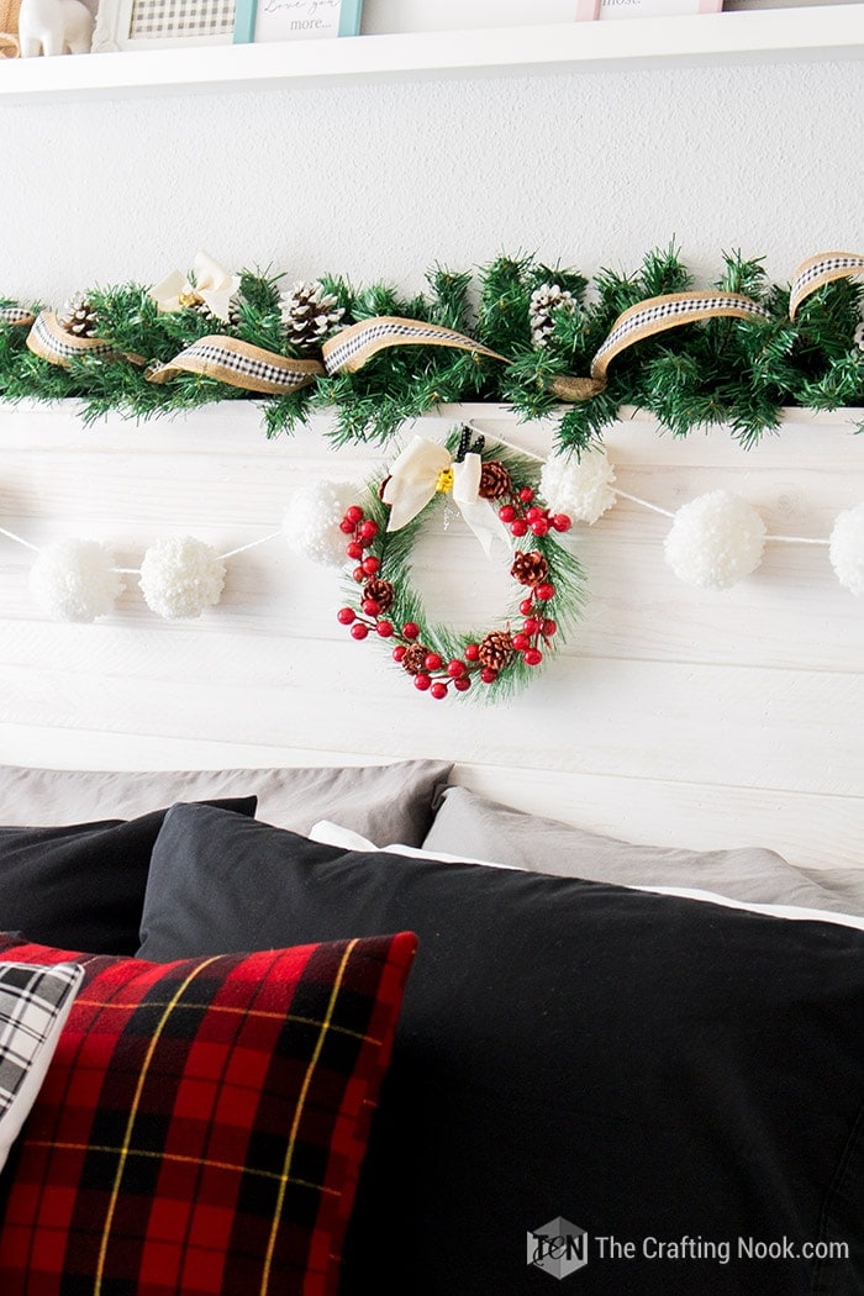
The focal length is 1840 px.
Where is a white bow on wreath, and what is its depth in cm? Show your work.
Location: (442, 478)
Endpoints: (393, 464), (509, 540)
Size in pixels = sqrt((509 - 393)**2 + (540 - 464)**2) = 139 px
Real size ~ 12.2 cm
Distance from the camera = focal length * real size / size in pixels = 1840 * 12.2 / 139 = 161.5 cm
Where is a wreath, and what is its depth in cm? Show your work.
Location: (490, 517)
Endpoints: (417, 437), (502, 694)
Size in pixels = sqrt((502 - 417)**2 + (694 - 437)**2) = 271 px
Real size ~ 24.1 cm
Distance from the camera = focal length * real size / size in pixels = 1840 * 24.1 / 271 = 163.6 cm
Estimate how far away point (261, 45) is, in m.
1.722
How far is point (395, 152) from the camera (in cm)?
174.0
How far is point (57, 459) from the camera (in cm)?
181.5
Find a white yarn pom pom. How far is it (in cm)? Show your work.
Location: (715, 541)
Endpoints: (674, 572), (754, 510)
Size in pixels = sqrt((754 - 674)**2 + (572 - 510)**2) = 101 px
Real size ~ 8.5 cm
Distance from the camera = focal length * real size / size in pixels = 1840 * 8.5 / 101 = 154.9 cm
